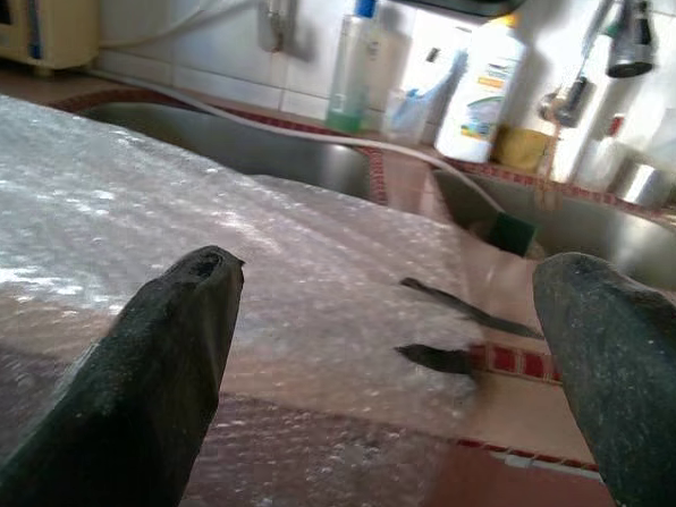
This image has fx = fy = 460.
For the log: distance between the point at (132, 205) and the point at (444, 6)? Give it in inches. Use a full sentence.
Measured point to point, the point at (132, 205) and the point at (444, 6) are 22.8 in apart.
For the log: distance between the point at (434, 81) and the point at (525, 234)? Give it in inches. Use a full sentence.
Measured point to point, the point at (434, 81) and the point at (525, 234) are 10.8 in apart.
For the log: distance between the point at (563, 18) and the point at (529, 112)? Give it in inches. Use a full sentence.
Measured point to point, the point at (563, 18) and the point at (529, 112) are 5.9 in apart.
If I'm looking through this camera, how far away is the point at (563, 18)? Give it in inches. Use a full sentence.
The point at (563, 18) is at a depth of 27.3 in.
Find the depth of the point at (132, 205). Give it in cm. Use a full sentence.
From where the picture was taken, the point at (132, 205) is about 31.7 cm away.
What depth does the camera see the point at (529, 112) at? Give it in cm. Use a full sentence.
The depth of the point at (529, 112) is 76.4 cm.
